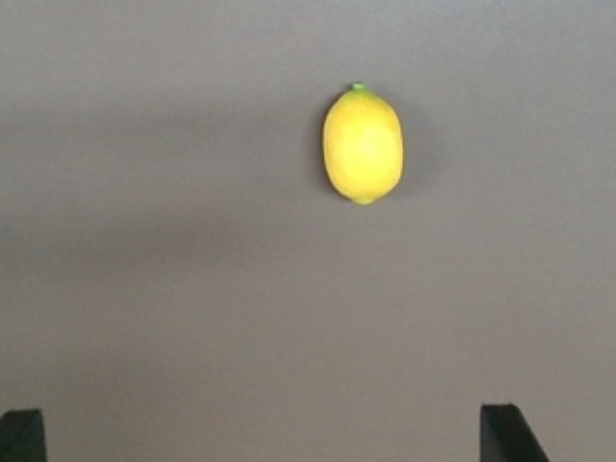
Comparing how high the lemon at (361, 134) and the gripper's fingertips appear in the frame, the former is higher.
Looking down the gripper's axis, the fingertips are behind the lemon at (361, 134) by 38.7 cm.
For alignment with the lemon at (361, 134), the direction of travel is right.
